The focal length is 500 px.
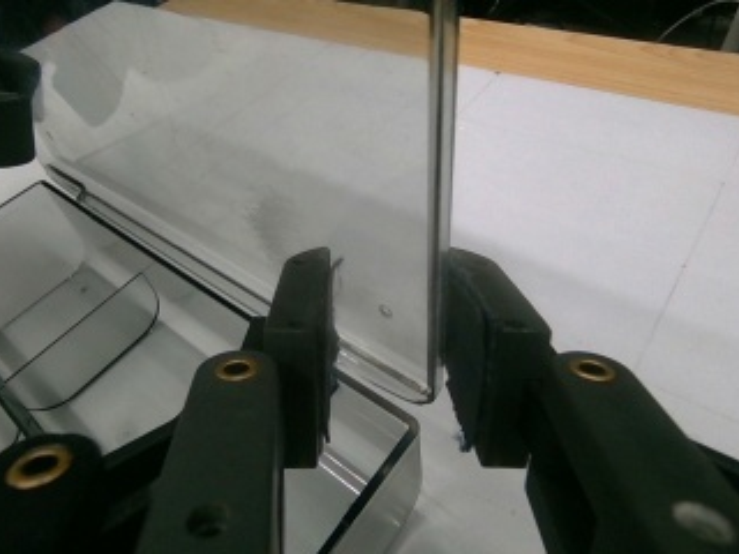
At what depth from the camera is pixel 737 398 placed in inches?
5.81

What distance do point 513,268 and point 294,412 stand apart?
0.445 ft

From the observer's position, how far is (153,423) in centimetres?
16.5

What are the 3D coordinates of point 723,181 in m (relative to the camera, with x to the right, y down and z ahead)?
(0.140, -0.038, 0.205)

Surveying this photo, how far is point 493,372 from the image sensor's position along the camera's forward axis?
0.073 m

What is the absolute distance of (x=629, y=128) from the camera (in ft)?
0.773

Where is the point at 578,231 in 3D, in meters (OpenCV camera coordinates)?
(0.080, -0.017, 0.197)

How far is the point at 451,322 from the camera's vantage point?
90 millimetres

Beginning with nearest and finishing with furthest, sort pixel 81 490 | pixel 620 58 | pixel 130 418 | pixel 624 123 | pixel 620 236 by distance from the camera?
pixel 81 490, pixel 130 418, pixel 620 236, pixel 624 123, pixel 620 58

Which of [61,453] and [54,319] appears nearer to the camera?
[61,453]

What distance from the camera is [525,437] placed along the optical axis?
0.073 metres

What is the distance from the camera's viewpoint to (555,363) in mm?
71

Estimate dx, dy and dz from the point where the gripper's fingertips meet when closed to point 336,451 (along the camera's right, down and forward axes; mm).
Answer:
(-14, 46, 38)

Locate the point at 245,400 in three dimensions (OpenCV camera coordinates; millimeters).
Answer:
(-16, 16, 62)

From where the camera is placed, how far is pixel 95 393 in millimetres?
175

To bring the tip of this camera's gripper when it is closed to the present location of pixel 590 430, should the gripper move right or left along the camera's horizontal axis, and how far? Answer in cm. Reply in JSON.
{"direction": "right", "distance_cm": 2.2}

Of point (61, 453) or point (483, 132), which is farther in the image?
point (483, 132)

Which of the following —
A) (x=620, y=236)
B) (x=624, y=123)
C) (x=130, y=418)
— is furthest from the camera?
(x=624, y=123)

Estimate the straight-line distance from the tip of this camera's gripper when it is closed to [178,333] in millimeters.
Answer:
108

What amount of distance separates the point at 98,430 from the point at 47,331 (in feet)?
0.196

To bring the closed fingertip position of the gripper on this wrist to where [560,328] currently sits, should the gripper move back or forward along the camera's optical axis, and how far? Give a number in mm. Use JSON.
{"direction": "forward", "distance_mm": 57}

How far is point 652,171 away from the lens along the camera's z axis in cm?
21.4

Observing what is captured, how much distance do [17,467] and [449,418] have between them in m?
0.120

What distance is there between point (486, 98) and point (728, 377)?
0.175 meters

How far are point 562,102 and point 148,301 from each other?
0.216m

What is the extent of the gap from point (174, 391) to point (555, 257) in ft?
0.479

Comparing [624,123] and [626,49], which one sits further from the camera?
[626,49]
